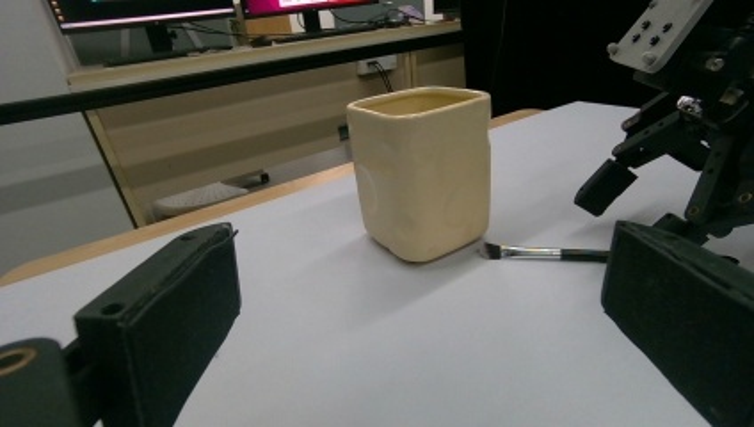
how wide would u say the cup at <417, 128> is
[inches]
~3.8 inches
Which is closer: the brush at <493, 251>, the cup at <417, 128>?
the cup
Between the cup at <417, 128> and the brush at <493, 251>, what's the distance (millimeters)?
~109 millimeters
